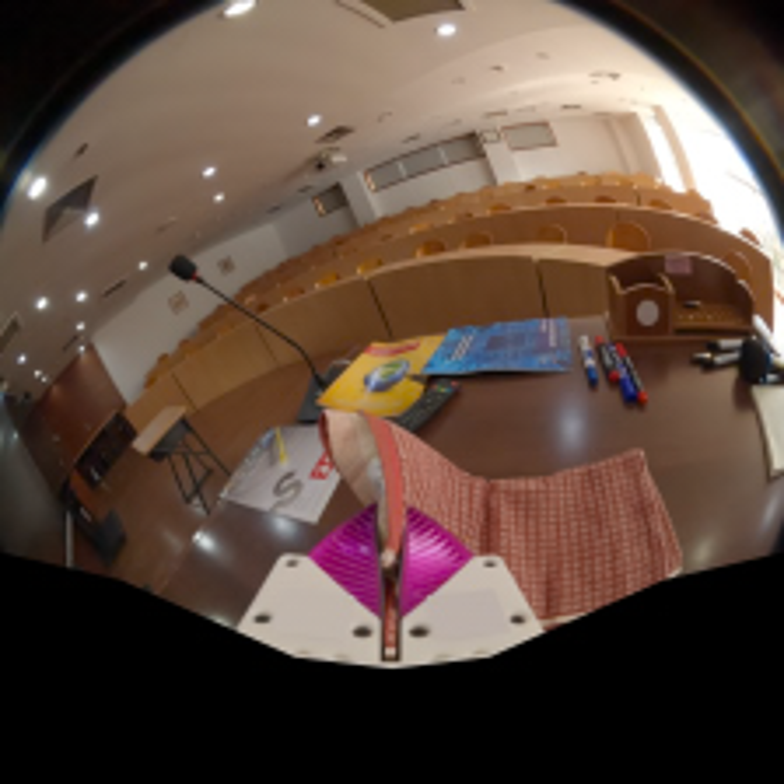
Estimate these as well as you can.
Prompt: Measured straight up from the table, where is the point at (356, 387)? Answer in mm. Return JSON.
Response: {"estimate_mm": 20}

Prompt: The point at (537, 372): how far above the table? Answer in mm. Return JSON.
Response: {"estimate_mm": 0}

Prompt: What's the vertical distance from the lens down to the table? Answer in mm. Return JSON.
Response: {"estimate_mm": 303}

